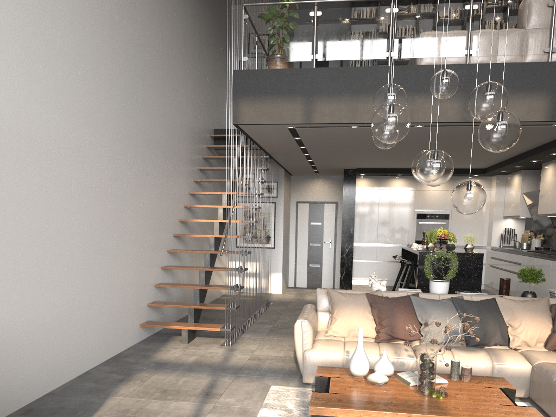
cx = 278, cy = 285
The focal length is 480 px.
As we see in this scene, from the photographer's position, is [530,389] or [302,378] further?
[302,378]

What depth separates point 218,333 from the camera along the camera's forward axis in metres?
6.56

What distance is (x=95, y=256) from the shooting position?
4867 millimetres

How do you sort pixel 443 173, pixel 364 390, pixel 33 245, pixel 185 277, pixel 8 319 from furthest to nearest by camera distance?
pixel 185 277
pixel 33 245
pixel 8 319
pixel 364 390
pixel 443 173

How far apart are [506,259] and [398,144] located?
342cm

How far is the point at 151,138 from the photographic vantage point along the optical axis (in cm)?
612

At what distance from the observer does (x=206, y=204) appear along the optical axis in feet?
28.2

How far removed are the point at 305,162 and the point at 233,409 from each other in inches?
235

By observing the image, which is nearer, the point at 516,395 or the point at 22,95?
the point at 22,95

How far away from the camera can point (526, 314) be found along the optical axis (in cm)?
458

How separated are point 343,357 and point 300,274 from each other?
7.15 metres

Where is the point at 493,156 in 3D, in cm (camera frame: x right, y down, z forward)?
(346, -207, 761)

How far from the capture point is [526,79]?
16.4 ft

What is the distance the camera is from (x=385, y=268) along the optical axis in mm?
10119

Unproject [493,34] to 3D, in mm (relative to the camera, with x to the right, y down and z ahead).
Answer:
(2305, -2685, 5076)

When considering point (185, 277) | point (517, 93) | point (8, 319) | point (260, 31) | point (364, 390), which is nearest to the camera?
point (364, 390)

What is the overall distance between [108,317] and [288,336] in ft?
7.72

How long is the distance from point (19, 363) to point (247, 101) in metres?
3.63

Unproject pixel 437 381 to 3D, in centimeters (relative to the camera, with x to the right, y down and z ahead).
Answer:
(118, 71, 352)

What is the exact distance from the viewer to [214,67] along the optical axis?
8800mm

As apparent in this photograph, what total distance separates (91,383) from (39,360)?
1.85 feet

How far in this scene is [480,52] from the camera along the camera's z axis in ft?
16.8
